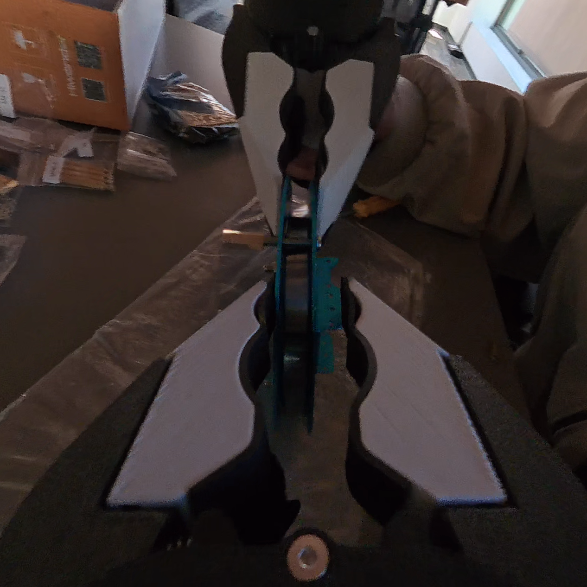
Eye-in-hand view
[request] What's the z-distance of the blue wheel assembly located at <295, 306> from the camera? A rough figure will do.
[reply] 5 inches, roughly.
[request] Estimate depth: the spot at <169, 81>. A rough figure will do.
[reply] It's about 14 inches away.
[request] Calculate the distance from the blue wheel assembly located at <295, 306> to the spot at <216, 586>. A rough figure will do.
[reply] Somewhere around 4 inches.
